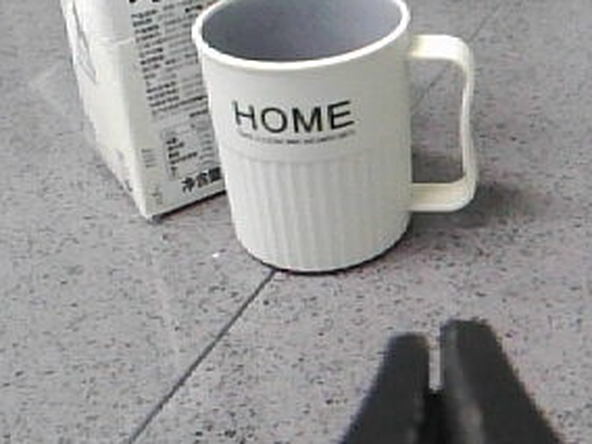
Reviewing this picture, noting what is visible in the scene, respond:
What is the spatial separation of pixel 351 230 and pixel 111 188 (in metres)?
0.134

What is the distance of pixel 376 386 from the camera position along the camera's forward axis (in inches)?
3.94

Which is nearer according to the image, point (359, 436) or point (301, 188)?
point (359, 436)

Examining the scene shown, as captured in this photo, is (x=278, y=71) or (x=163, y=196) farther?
(x=163, y=196)

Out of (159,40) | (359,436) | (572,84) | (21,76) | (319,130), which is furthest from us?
(21,76)

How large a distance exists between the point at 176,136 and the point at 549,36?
0.244 metres

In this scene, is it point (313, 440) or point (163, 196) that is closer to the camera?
point (313, 440)

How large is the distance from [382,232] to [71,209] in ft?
0.484

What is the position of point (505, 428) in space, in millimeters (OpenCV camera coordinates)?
(18, 18, 90)

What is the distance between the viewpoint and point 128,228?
46.1cm

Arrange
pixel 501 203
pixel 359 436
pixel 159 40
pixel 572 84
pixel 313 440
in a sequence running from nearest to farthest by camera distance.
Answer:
pixel 359 436
pixel 313 440
pixel 159 40
pixel 501 203
pixel 572 84

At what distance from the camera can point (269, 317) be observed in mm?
402

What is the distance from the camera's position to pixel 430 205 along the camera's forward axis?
430mm

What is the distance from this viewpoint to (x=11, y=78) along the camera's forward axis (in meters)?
0.590

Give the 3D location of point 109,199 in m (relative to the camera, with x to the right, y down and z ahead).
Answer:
(-0.084, -0.011, 0.481)

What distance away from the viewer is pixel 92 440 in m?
0.362

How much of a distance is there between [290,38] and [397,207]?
83 mm

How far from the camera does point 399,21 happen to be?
0.388m

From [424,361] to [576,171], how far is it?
14.68 inches

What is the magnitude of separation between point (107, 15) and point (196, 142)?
0.072m

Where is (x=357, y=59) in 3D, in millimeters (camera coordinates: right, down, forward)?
(21, -58, 362)

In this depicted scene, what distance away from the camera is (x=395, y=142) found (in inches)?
15.69

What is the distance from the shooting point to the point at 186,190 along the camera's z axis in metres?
0.461
